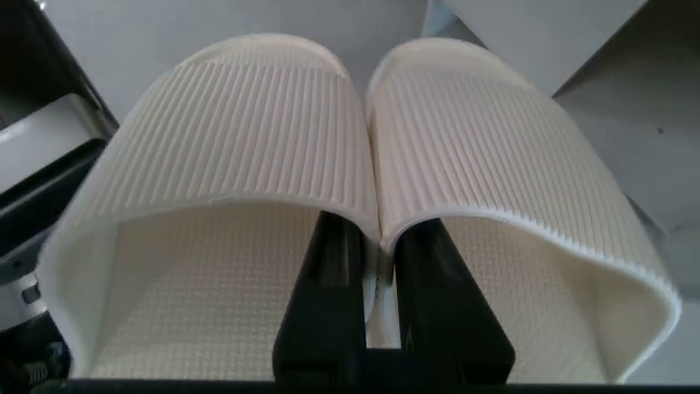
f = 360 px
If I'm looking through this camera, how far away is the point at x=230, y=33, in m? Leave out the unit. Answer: 0.773
